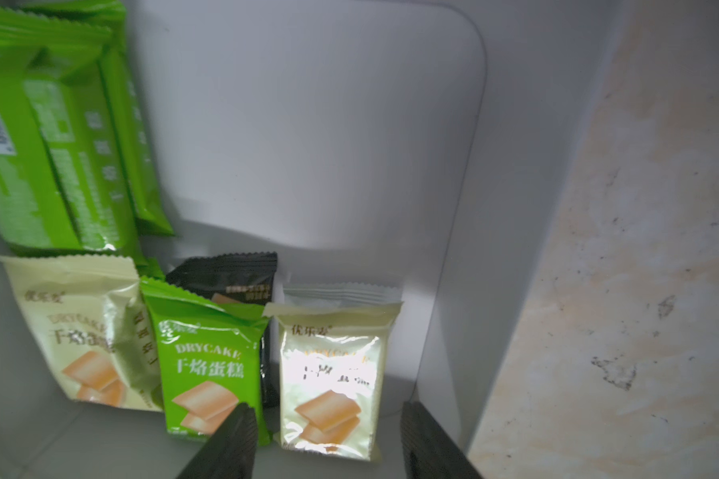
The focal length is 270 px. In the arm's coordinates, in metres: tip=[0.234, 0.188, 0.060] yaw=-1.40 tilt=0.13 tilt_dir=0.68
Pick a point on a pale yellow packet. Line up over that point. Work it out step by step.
Pale yellow packet: pixel (330, 364)
Where the gripper would land: (334, 375)
Error right in the picture: about -0.002 m
Error up in the picture: about 0.005 m
Picture right, in the arm's axes = (cos(yaw), sin(yaw)) = (cos(-1.40), sin(-1.40)) = (0.170, -0.985)
Picture up, in the arm's axes = (-sin(yaw), cos(yaw)) = (0.985, 0.170)
Move = error right * picture right + error up * picture up = -0.002 * (0.170, -0.985) + 0.005 * (0.985, 0.170) = (0.005, 0.003) m
Goal = tip + move = (0.234, 0.188) + (0.005, 0.003) = (0.239, 0.191) m
Distance to move = sqrt(0.005^2 + 0.003^2) = 0.006 m
Lined up before the move (within 0.02 m)? 0.006 < 0.02, so yes
